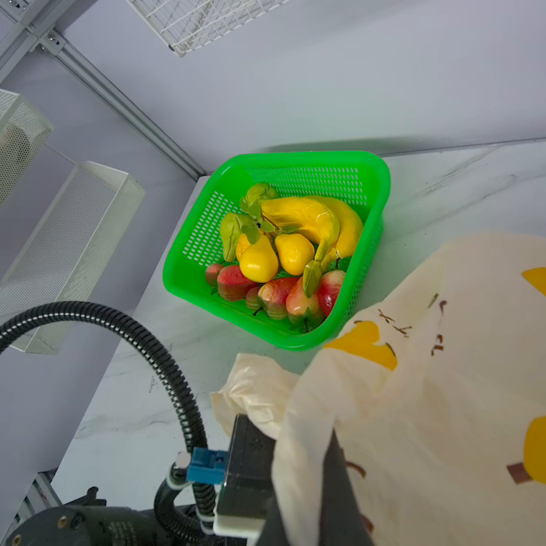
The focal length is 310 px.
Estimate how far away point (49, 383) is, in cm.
64.0
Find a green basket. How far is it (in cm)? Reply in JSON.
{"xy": [350, 177], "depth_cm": 44.9}
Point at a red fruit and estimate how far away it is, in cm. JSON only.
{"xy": [331, 279], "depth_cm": 39.7}
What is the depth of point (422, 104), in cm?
43.8
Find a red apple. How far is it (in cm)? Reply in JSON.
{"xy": [304, 310], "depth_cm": 40.3}
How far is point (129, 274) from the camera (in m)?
0.74
